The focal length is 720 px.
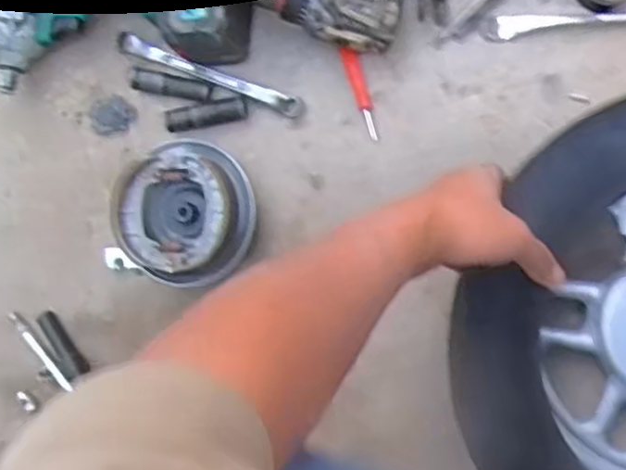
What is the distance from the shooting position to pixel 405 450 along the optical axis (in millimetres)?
625

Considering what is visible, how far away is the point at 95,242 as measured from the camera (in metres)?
0.66

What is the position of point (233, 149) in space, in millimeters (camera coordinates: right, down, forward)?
(-70, -76, 641)

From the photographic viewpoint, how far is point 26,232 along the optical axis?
67.9 cm

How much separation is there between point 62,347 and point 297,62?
33.3cm

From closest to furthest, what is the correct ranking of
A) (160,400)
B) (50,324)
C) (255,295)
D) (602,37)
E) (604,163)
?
(160,400) → (255,295) → (604,163) → (602,37) → (50,324)

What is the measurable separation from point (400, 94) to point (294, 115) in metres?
0.09

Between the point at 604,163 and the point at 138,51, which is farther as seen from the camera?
the point at 138,51

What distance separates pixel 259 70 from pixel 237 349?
41.7 cm

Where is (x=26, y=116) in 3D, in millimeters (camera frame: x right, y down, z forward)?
(-268, -111, 682)

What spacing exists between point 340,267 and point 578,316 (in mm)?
318

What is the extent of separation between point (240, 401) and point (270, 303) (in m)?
0.05

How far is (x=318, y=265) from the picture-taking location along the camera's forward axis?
320 mm

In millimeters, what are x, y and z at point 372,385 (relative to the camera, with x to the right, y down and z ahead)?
(51, 129, 615)

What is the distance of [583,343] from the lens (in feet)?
1.78

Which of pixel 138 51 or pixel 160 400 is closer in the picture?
pixel 160 400

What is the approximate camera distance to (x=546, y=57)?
601mm

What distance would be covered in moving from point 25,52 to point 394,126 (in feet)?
1.09

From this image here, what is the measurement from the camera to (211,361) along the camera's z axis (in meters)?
0.25

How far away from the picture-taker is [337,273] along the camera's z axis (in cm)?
33.1

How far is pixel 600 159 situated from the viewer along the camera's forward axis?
0.48 m

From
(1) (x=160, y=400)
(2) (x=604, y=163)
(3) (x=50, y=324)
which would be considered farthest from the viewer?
(3) (x=50, y=324)

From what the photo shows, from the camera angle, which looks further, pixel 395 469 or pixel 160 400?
pixel 395 469
